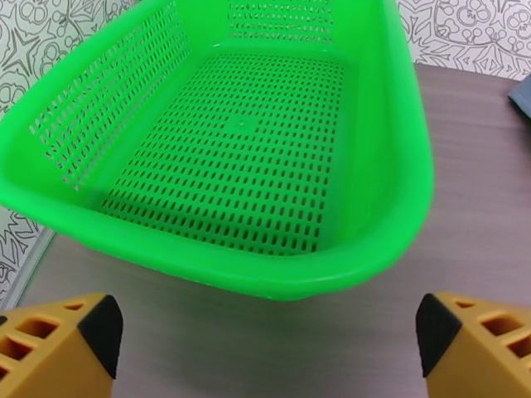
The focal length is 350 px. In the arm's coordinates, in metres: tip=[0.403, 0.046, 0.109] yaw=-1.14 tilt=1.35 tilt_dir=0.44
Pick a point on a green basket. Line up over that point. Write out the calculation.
Green basket: pixel (403, 152)
Going straight down, the gripper lands at: (267, 390)
Error right in the image ~ 0.067 m
Error up in the image ~ 0.080 m
Image right, in the arm's axes = (cos(yaw), sin(yaw)) = (cos(-1.14), sin(-1.14)) = (0.418, -0.909)
Image up, in the arm's axes = (-sin(yaw), cos(yaw)) = (0.909, 0.418)
Move = error right * image right + error up * image up = 0.067 * (0.418, -0.909) + 0.080 * (0.909, 0.418) = (0.101, -0.027) m
Target = tip + move = (0.403, 0.046) + (0.101, -0.027) = (0.504, 0.019) m
Length of the move = sqrt(0.101**2 + (-0.027)**2) = 0.105 m
Lined up before moving (within 0.02 m)? 0.105 >= 0.02, so no
